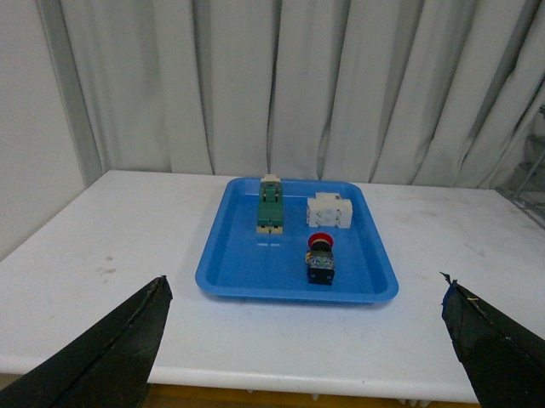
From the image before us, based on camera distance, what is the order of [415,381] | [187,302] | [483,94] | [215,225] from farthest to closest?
[483,94], [215,225], [187,302], [415,381]

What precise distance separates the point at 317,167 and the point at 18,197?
1.764 feet

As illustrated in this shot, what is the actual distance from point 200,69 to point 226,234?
309mm

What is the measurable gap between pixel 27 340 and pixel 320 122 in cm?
56.1

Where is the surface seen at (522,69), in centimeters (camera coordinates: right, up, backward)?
(43.6, 24.4, -58.7)

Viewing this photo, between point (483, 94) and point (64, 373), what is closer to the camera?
point (64, 373)

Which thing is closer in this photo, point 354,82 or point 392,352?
point 392,352

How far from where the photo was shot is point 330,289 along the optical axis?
45.7 cm

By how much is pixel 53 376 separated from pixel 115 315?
0.72 inches

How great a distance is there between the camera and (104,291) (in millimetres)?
447

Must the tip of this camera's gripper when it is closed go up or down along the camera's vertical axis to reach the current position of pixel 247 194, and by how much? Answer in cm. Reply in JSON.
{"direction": "up", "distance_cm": 5.1}

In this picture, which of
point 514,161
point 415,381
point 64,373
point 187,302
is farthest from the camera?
point 514,161

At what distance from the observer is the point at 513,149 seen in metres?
0.678

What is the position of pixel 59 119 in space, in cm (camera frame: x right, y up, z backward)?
(-38.4, 16.2, -60.7)

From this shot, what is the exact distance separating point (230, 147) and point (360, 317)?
429mm

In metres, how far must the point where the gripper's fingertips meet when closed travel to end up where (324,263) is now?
0.364

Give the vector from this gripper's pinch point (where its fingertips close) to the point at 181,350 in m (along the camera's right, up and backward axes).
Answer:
(-0.109, -0.136, -0.275)

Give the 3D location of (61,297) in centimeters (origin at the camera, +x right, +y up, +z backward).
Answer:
(-27.2, -11.5, -43.6)

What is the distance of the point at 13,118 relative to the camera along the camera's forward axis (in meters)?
0.507

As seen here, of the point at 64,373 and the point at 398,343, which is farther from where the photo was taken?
the point at 398,343

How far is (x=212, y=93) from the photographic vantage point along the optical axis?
634 mm

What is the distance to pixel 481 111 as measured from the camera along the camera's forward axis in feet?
2.134

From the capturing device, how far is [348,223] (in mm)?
579

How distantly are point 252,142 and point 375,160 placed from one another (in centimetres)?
26.2

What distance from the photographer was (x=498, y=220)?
0.641 meters

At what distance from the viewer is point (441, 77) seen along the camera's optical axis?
2.004ft

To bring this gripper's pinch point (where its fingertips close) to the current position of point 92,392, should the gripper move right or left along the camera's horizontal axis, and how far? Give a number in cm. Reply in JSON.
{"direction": "left", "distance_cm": 4.4}
